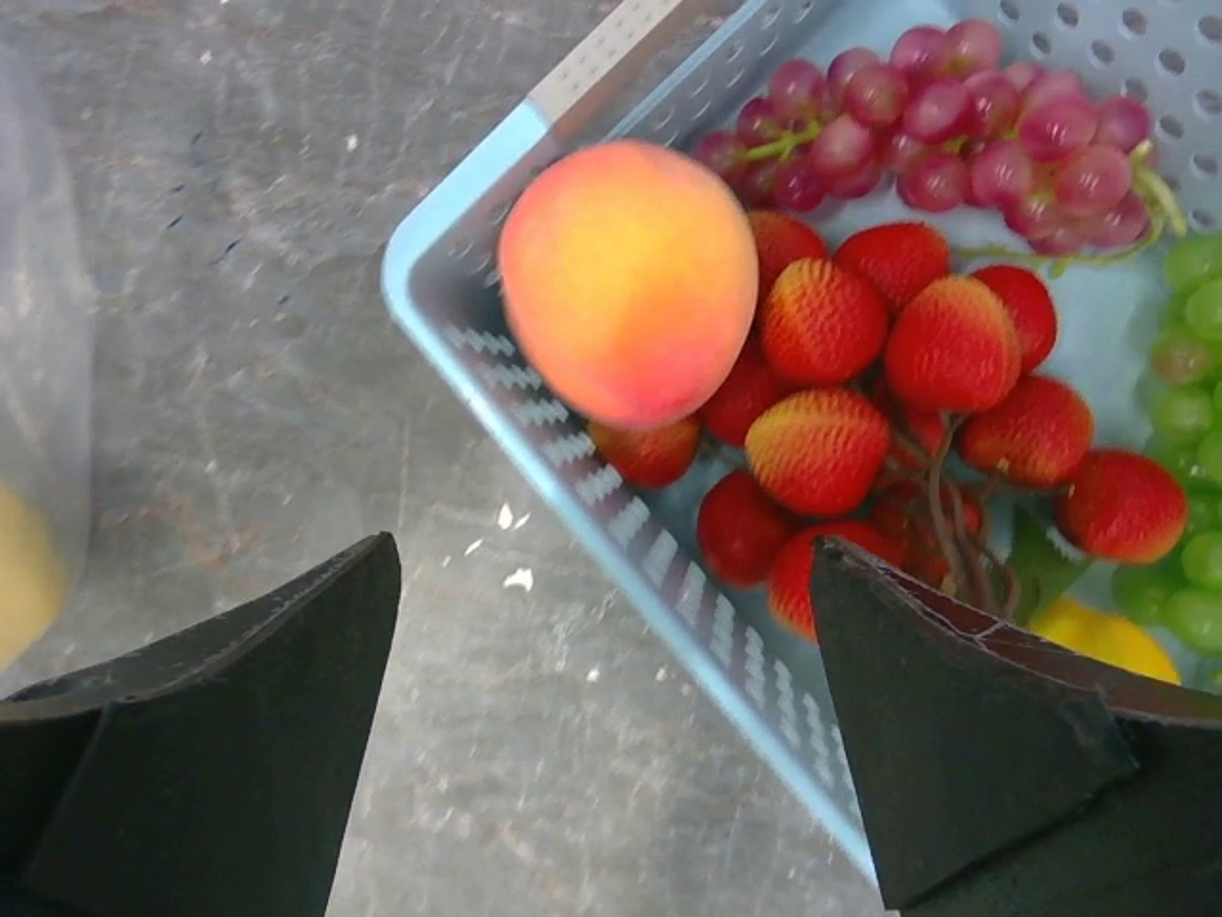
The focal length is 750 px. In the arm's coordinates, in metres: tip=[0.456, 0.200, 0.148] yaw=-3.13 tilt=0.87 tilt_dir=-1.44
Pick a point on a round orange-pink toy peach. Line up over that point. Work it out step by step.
Round orange-pink toy peach: at (627, 279)
Spot straight below the gripper: (643, 505)
Gap right in the image ≈ 0.001 m
Gap up in the image ≈ 0.062 m
Image right, in the arm's axes = (cos(yaw), sin(yaw)) = (cos(-3.13), sin(-3.13)) = (-1.000, -0.012)
Image up, in the arm's axes = (-sin(yaw), cos(yaw)) = (0.012, -1.000)
Move = gap right × image right + gap up × image up = 0.001 × (-1.000, -0.012) + 0.062 × (0.012, -1.000) = (0.000, -0.062) m
New position = tip + move = (0.456, 0.200) + (0.000, -0.062) = (0.456, 0.138) m
Distance to move = √(0.000² + (-0.062)²) = 0.062 m
Already lined up (within 0.02 m)? 0.062 ≥ 0.02, so no
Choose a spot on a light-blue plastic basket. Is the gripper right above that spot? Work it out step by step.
Light-blue plastic basket: at (445, 316)
Spot straight below the gripper: (643, 505)
Gap right in the image ≈ -0.055 m
Gap up in the image ≈ 0.058 m
Image right, in the arm's axes = (cos(yaw), sin(yaw)) = (cos(-3.13), sin(-3.13)) = (-1.000, -0.012)
Image up, in the arm's axes = (-sin(yaw), cos(yaw)) = (0.012, -1.000)
Move = gap right × image right + gap up × image up = -0.055 × (-1.000, -0.012) + 0.058 × (0.012, -1.000) = (0.056, -0.057) m
New position = tip + move = (0.456, 0.200) + (0.056, -0.057) = (0.512, 0.143) m
Distance to move = √(0.056² + (-0.057)²) = 0.080 m
Lined up (within 0.02 m)? 0.080 ≥ 0.02, so no
